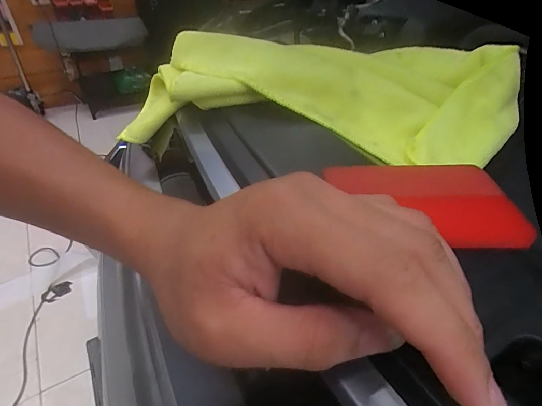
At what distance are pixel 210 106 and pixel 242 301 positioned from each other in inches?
9.84

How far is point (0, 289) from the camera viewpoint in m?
1.44

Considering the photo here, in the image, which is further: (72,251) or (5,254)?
(5,254)

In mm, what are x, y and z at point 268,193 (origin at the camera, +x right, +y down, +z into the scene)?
(-1, -3, 120)

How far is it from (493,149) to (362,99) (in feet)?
0.40

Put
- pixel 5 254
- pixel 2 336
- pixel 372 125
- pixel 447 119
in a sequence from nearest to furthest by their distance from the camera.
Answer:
1. pixel 447 119
2. pixel 372 125
3. pixel 2 336
4. pixel 5 254

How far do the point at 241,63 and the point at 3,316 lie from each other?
156.4cm

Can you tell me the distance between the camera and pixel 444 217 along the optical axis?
18.5 cm

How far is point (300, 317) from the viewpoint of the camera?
0.12 m

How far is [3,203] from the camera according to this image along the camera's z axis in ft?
0.68

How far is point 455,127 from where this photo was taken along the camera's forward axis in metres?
0.27

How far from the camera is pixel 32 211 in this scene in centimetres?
20.3

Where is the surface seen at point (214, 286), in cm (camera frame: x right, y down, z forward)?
(-2.0, 3.0, 12.3)

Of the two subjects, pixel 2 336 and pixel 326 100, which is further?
pixel 2 336

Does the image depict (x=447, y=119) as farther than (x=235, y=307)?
Yes

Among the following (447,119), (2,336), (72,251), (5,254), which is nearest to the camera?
(447,119)

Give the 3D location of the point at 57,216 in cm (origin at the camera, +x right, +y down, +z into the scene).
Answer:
(-12.4, 0.8, 19.7)

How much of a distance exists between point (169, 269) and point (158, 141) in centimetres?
24.3

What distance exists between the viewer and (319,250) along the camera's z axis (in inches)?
4.19

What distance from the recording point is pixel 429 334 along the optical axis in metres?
0.09

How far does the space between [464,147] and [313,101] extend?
130 millimetres

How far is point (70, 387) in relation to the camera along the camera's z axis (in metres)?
1.12

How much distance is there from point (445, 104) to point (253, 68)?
168mm
